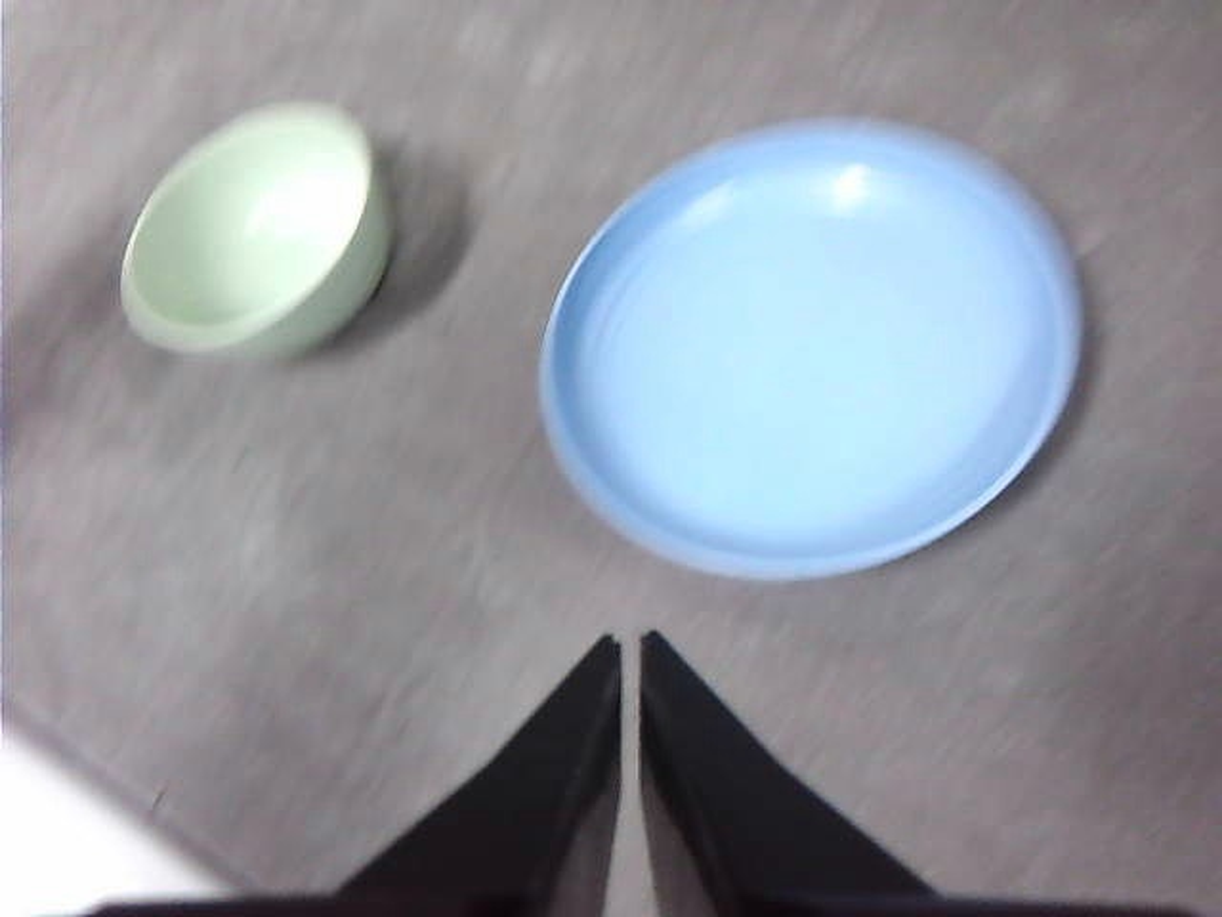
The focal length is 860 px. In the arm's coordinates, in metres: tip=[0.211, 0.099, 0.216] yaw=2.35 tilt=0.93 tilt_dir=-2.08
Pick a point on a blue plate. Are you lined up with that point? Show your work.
Blue plate: pixel (812, 342)
Where the gripper would land if lowered vertically: (823, 819)
Gap right in the picture: about 0.016 m
Gap up in the picture: about 0.177 m
Picture right, in the arm's axes = (cos(yaw), sin(yaw)) = (cos(2.35), sin(2.35)) = (-0.703, 0.711)
Picture up, in the arm's axes = (-sin(yaw), cos(yaw)) = (-0.711, -0.703)
Move = gap right * picture right + gap up * picture up = 0.016 * (-0.703, 0.711) + 0.177 * (-0.711, -0.703) = (-0.137, -0.113) m
New position = tip + move = (0.211, 0.099) + (-0.137, -0.113) = (0.074, -0.014) m
Distance to move = sqrt((-0.137)^2 + (-0.113)^2) = 0.178 m
Lined up (within 0.02 m)? 0.178 >= 0.02, so no
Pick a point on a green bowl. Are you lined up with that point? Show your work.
Green bowl: pixel (260, 230)
Where the gripper would land if lowered vertically: (823, 819)
Gap right in the picture: about -0.276 m
Gap up in the picture: about 0.307 m
Picture right, in the arm's axes = (cos(yaw), sin(yaw)) = (cos(2.35), sin(2.35)) = (-0.703, 0.711)
Picture up, in the arm's axes = (-sin(yaw), cos(yaw)) = (-0.711, -0.703)
Move = gap right * picture right + gap up * picture up = -0.276 * (-0.703, 0.711) + 0.307 * (-0.711, -0.703) = (-0.024, -0.412) m
New position = tip + move = (0.211, 0.099) + (-0.024, -0.412) = (0.187, -0.313) m
Distance to move = sqrt((-0.024)^2 + (-0.412)^2) = 0.413 m
Lined up (within 0.02 m)? 0.413 >= 0.02, so no
